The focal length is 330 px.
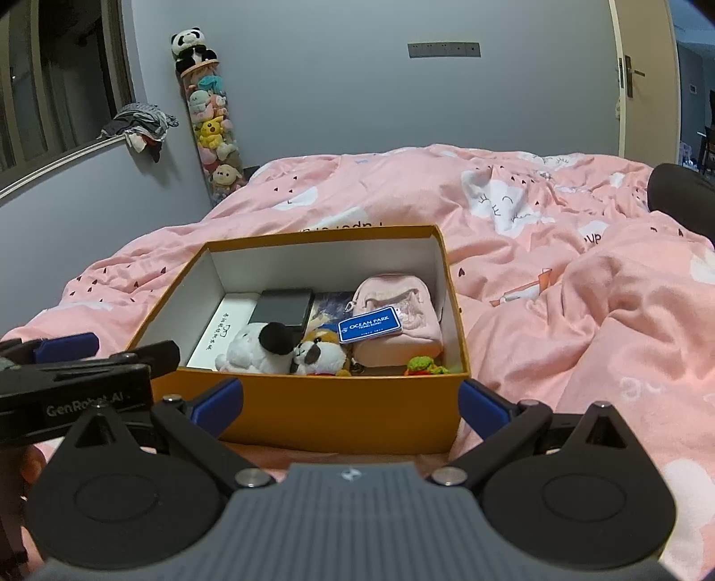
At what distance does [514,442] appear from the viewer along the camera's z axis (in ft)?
0.212

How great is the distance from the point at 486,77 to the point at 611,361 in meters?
1.999

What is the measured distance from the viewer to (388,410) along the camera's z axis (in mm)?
235

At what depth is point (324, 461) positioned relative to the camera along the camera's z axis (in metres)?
0.280

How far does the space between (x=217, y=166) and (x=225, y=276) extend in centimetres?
184.8

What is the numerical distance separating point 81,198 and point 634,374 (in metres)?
1.757

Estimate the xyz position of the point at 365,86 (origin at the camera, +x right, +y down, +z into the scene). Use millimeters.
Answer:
(85, -1279, 1701)

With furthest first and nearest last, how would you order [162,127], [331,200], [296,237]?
[162,127], [331,200], [296,237]

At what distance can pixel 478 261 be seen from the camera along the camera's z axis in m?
0.438

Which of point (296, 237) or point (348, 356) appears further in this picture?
point (296, 237)

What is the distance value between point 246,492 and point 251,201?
0.802 meters

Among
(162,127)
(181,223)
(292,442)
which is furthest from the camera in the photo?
(181,223)

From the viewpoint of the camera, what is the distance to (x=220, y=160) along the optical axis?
1.911 metres

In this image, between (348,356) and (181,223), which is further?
(181,223)

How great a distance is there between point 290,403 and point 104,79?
2.259 m

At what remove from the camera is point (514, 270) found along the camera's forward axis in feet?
1.295

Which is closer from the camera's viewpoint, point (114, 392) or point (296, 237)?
point (114, 392)

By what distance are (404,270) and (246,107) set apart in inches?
79.90

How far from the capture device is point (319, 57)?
1.623 meters

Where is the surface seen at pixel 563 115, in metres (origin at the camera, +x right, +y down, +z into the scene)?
(1.282, -1.121, 1.486)

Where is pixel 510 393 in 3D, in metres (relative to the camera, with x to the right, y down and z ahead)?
(0.121, 0.071, 0.229)

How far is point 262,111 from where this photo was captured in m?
1.852

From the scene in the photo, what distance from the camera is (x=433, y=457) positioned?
10.61 inches
